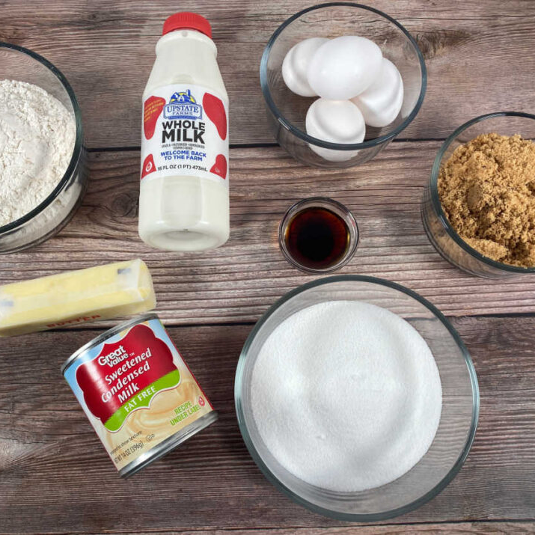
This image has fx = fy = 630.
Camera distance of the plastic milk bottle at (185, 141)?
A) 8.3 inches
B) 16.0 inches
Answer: B
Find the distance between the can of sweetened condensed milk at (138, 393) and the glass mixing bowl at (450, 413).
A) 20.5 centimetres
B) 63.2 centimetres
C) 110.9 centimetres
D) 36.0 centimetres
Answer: A
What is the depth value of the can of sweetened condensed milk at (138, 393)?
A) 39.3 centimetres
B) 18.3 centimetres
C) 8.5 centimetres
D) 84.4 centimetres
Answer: A
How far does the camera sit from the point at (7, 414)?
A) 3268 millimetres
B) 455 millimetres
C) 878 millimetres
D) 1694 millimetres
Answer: B
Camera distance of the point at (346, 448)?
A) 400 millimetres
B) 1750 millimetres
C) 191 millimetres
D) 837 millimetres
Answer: A
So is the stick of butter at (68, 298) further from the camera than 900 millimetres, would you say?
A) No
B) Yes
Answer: A
